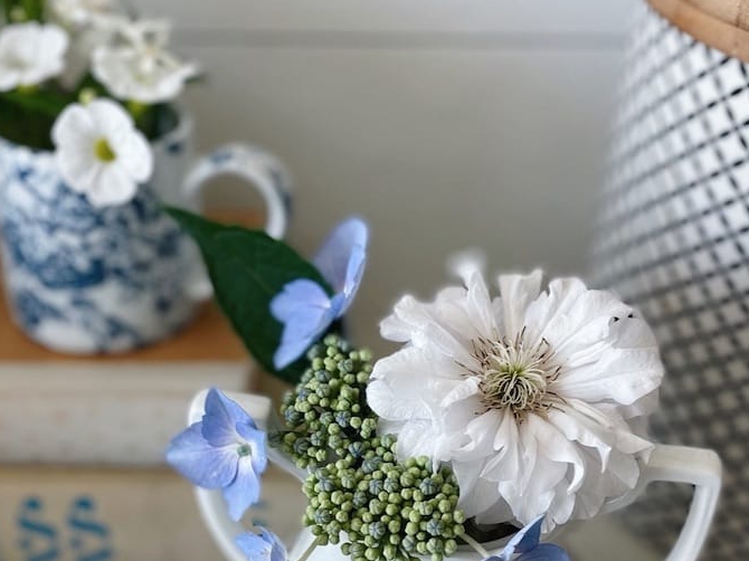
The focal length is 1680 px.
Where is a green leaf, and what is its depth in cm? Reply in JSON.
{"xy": [248, 282], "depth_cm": 53.8}
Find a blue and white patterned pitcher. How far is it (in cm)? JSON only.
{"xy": [110, 245], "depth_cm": 60.6}
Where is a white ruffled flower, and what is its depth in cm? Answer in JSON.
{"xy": [522, 395], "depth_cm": 47.1}
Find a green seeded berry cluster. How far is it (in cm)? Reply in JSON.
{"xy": [364, 469], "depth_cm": 47.7}
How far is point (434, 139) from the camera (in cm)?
71.8
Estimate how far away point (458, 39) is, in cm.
69.1
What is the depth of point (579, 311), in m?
0.475
